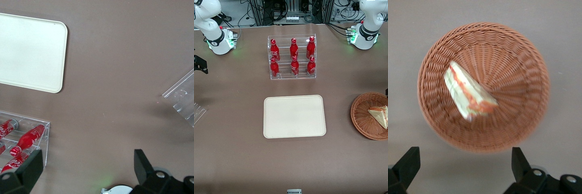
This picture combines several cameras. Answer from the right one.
Specify the displacement of the fingertips to the basket at 526,60, resolved along the gripper's left-right, up-down and forward-back axes.
1: 121 millimeters right, 107 millimeters down, 212 millimeters forward 2: 121 millimeters right, 107 millimeters up, 212 millimeters forward 3: 121 millimeters left, 107 millimeters down, 212 millimeters forward 4: 121 millimeters left, 107 millimeters up, 212 millimeters forward
Answer:
2
